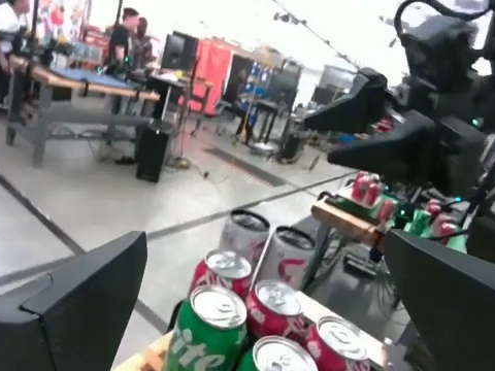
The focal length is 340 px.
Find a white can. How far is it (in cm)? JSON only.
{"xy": [292, 246], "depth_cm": 39.6}
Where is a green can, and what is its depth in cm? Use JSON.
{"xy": [209, 334], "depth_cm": 27.7}
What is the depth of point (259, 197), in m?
4.165
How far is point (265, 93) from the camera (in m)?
5.435
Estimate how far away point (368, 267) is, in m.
2.617
